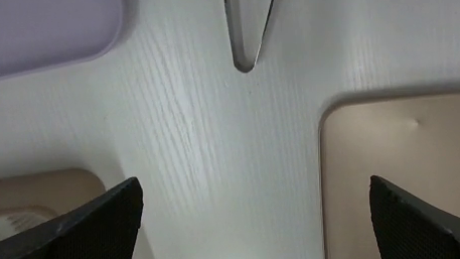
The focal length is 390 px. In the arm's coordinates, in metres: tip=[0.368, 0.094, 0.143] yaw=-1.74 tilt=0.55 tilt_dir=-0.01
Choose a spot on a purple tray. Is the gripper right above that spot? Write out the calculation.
Purple tray: pixel (51, 8)
Spot straight below the gripper: (274, 103)
Offset right in the image: about -0.148 m
Offset up in the image: about 0.064 m
Image right, in the arm's axes = (cos(yaw), sin(yaw)) = (cos(-1.74), sin(-1.74)) = (-0.168, -0.986)
Image up, in the arm's axes = (-sin(yaw), cos(yaw)) = (0.986, -0.168)
Move = offset right * image right + offset up * image up = -0.148 * (-0.168, -0.986) + 0.064 * (0.986, -0.168) = (0.088, 0.135) m
New position = tip + move = (0.368, 0.094) + (0.088, 0.135) = (0.456, 0.229) m
Length of the move = sqrt(0.088^2 + 0.135^2) = 0.161 m
Lined up (within 0.02 m)? 0.161 >= 0.02, so no
